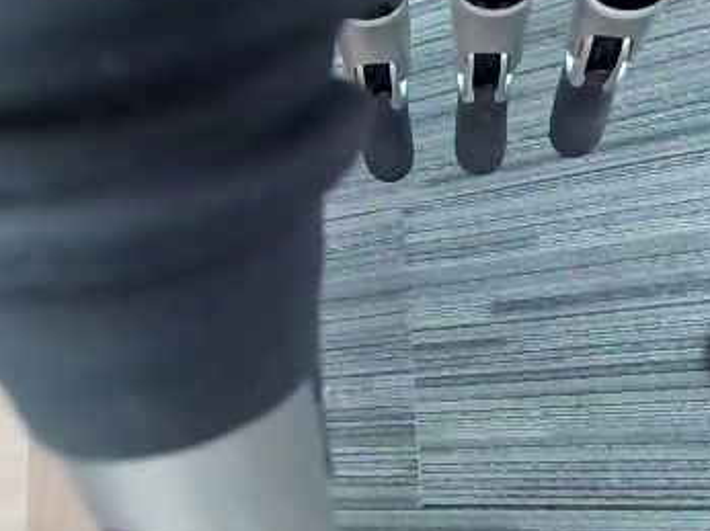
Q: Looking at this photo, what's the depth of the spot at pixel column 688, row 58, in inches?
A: It's roughly 21.9 in from the lens.
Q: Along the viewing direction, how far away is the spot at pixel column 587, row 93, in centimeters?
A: About 16.8 cm from the camera.
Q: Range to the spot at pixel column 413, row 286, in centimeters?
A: Roughly 65.1 cm from the viewpoint.
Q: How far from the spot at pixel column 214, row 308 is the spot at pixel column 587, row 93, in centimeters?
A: Roughly 14.9 cm in a straight line.
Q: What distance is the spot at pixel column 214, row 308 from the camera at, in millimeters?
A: About 50 mm.
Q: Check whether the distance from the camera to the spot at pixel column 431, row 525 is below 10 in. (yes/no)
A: No.
